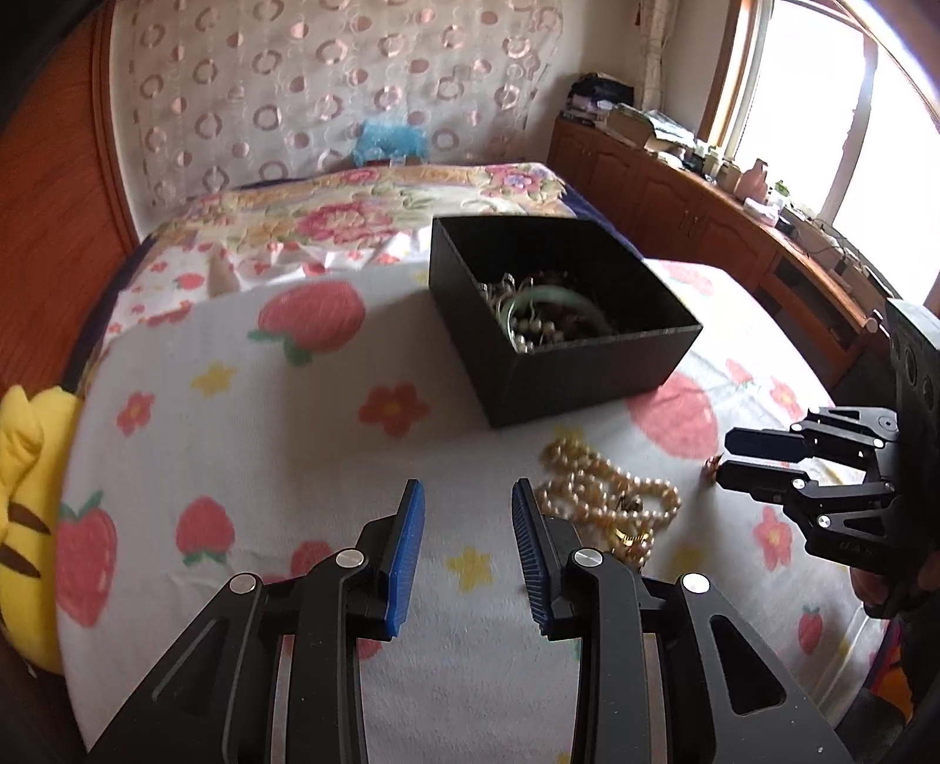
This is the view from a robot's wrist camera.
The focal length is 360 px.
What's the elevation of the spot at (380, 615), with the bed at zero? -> 73 millimeters
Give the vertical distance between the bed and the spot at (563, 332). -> 16 millimeters
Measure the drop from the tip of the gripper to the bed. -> 29 millimeters
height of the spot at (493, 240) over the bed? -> 40 millimeters
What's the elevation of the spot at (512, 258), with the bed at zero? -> 25 millimeters
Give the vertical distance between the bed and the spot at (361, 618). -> 73 millimeters
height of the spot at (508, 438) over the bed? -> 0 millimeters
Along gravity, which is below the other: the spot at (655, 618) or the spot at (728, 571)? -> the spot at (728, 571)
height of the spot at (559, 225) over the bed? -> 51 millimeters
